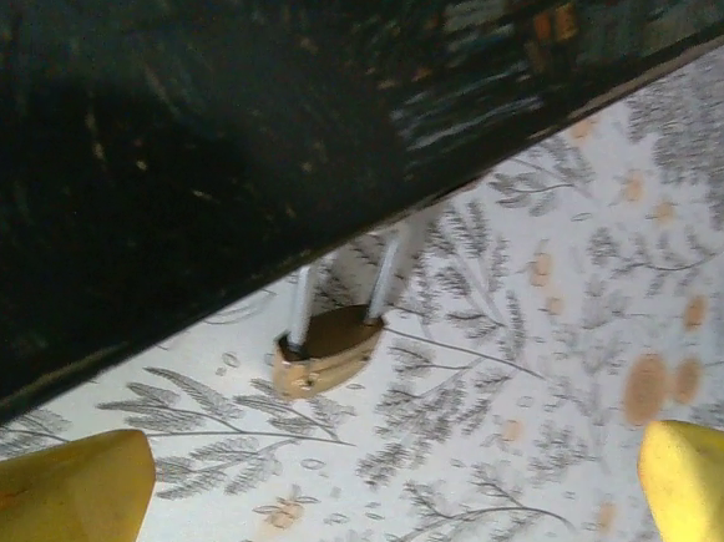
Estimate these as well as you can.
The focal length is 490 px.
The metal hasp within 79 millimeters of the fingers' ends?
yes
